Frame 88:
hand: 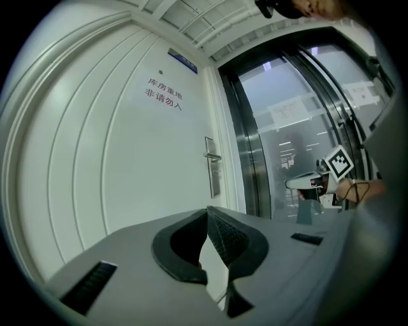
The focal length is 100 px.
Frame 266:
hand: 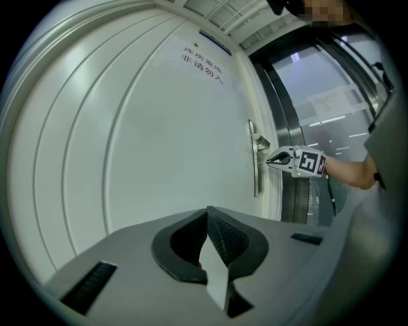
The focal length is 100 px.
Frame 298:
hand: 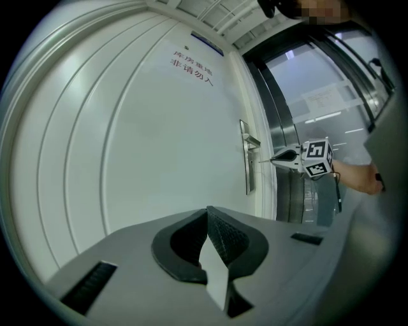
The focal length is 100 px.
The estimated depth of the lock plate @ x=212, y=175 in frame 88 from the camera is 51.1 cm.
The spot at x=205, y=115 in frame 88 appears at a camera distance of 59.7 cm.
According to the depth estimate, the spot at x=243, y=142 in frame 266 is 33.8 cm from the camera.
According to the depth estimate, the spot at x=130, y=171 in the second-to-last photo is 12.9 cm from the camera.
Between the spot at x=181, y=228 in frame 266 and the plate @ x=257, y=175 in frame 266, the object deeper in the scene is the plate @ x=257, y=175 in frame 266.
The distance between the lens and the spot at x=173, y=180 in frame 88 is 34.1 cm.
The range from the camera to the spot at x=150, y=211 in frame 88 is 25.4 cm.
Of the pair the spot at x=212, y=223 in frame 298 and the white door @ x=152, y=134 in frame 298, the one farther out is the white door @ x=152, y=134 in frame 298.
